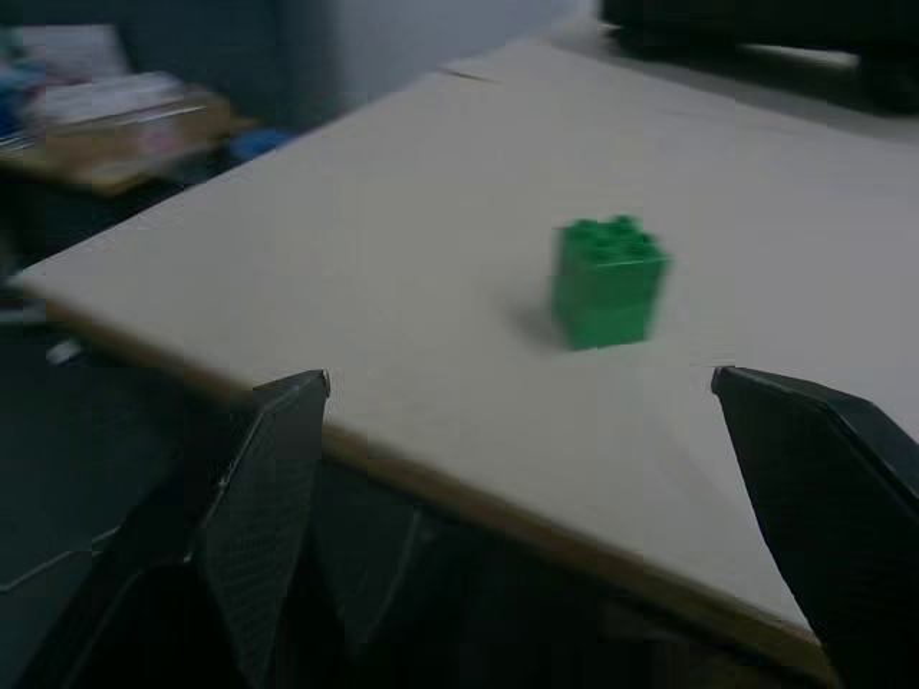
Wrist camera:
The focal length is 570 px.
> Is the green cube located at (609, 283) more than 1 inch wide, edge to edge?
yes
